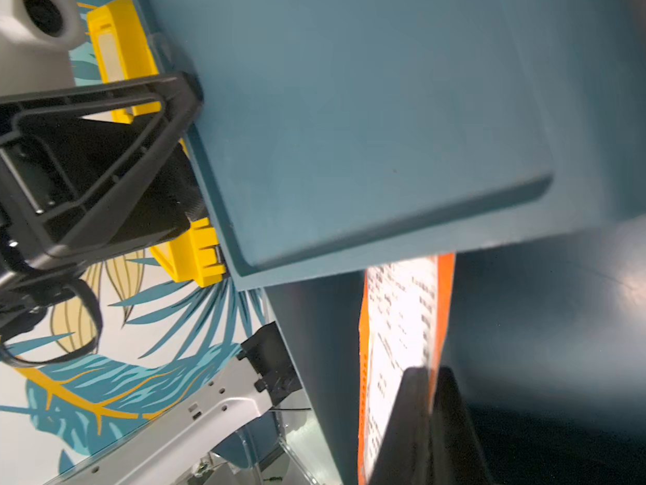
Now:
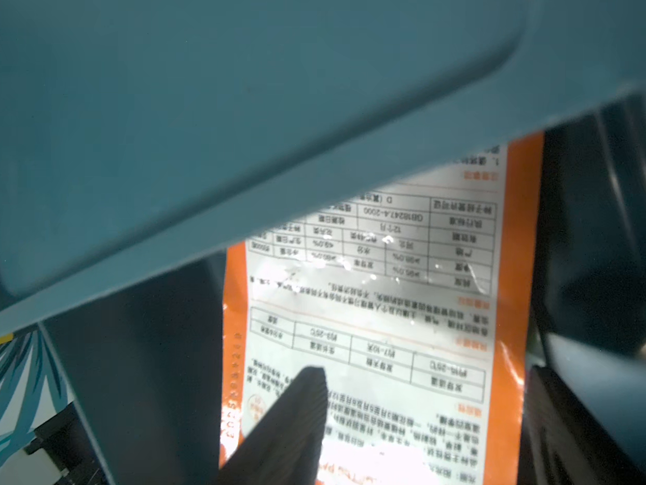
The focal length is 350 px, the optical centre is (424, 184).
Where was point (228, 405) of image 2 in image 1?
[372, 348]
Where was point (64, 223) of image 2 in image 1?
[287, 230]
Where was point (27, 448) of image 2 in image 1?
[237, 356]
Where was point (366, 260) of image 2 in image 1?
moved
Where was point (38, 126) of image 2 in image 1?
[270, 171]
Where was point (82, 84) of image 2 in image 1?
[299, 153]
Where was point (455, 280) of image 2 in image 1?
moved
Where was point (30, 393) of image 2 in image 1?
[230, 318]
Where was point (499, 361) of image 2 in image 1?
moved
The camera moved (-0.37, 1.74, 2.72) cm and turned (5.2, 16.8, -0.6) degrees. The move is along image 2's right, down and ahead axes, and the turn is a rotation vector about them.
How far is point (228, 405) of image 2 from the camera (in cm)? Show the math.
In image 1: (372, 348)
Lens distortion: small, but non-square pixels can throw off triangulation
Depth by eye ~ 14.3 cm
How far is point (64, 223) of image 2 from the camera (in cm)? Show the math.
In image 1: (287, 230)
Lens distortion: small
Corrected for the turn = (287, 230) rotated by (-5.2, -16.8, 0.6) degrees = (144, 272)
Parallax in x = 144 - 64 = 80 px
Pixels from centre = 144 - 424 = -280 px
Depth = (focal length * move right - pixels from centre * move ahead) / parallax = (350 * (-0.37) - (-280) * 2.72) / 80 = (-129.5 - (-761.6)) / 80 = 632.1 / 80 = 7.9 cm
